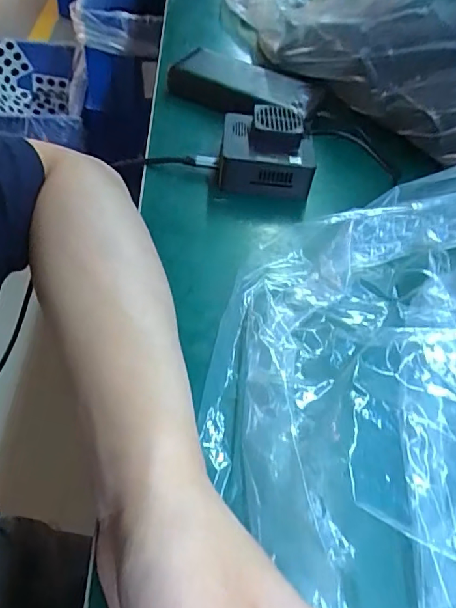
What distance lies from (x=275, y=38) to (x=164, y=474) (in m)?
0.542

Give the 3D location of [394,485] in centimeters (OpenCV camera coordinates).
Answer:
(7.8, 8.5, 22.6)

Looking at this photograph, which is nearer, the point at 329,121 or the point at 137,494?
the point at 137,494

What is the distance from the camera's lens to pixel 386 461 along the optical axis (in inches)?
9.23

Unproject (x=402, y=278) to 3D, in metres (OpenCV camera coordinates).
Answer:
(0.125, -0.018, 0.345)

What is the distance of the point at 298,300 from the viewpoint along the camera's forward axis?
1.051ft

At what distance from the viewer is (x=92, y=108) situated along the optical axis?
1.664m

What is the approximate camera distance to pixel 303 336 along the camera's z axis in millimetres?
307

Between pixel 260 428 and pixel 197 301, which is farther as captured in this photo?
pixel 197 301

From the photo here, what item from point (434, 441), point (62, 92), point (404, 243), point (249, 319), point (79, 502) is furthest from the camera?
point (62, 92)

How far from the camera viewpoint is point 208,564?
154 mm

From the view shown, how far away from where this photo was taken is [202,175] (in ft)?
1.344

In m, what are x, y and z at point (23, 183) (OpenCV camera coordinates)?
(-0.114, -0.067, 0.269)

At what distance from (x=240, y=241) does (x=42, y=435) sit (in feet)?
1.928

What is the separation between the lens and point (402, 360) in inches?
10.96

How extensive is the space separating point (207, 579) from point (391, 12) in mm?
505

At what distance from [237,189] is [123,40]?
113.9cm

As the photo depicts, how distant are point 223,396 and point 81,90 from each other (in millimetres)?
1658

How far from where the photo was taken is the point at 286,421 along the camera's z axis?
0.269m

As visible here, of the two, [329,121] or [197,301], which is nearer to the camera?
[197,301]

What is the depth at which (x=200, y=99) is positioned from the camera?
0.494 meters

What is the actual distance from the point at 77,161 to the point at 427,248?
25.3 centimetres

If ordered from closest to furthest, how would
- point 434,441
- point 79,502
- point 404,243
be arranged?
point 434,441 → point 404,243 → point 79,502
